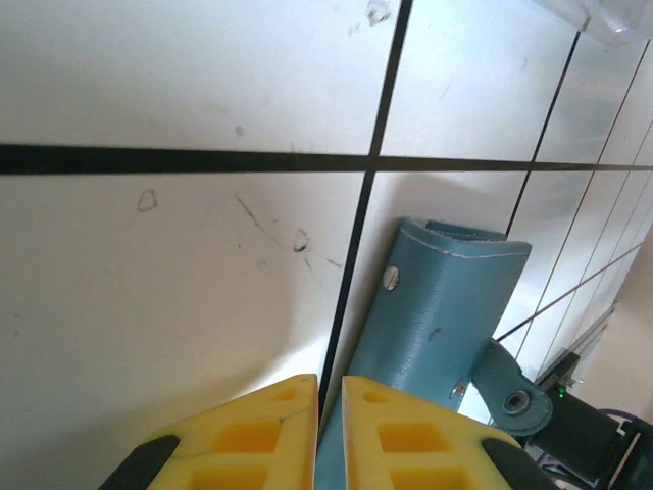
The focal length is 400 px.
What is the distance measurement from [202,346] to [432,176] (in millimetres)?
76

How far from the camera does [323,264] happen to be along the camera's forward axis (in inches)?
3.83

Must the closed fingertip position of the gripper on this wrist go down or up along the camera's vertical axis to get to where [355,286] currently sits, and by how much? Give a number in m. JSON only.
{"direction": "up", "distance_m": 0.024}

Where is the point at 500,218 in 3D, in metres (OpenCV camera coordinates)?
(0.071, -0.011, 0.162)

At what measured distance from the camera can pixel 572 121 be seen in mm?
175

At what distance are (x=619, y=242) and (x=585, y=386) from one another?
0.37m

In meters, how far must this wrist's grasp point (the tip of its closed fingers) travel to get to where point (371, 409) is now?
0.02

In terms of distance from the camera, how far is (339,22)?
0.07 meters

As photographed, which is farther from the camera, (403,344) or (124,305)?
(403,344)

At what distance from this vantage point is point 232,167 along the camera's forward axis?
70 mm

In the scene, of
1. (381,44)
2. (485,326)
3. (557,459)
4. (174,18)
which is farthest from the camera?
(557,459)

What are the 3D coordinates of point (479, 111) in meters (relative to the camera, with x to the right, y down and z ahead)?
(0.046, -0.040, 0.119)

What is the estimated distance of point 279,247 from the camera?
8.5 cm

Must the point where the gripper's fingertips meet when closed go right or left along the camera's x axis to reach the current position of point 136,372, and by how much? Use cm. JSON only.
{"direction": "left", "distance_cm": 3.6}

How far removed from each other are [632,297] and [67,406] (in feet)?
2.38

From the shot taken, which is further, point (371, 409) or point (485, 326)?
point (485, 326)

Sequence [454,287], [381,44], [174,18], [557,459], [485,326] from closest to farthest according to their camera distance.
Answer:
1. [174,18]
2. [381,44]
3. [454,287]
4. [485,326]
5. [557,459]

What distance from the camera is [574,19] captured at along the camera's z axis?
0.14 metres

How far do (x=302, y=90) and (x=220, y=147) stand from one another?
0.75 inches

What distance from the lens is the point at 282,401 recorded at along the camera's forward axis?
0.252ft

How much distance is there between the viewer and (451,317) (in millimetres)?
112

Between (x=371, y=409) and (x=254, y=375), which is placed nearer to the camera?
(x=371, y=409)

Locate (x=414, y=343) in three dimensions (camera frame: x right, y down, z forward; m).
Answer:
(0.023, 0.025, 0.105)

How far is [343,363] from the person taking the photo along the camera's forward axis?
0.12m

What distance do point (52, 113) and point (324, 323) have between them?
7.6cm

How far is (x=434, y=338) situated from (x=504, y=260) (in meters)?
0.04

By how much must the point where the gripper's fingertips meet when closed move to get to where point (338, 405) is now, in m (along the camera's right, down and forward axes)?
(0.003, 0.014, 0.028)
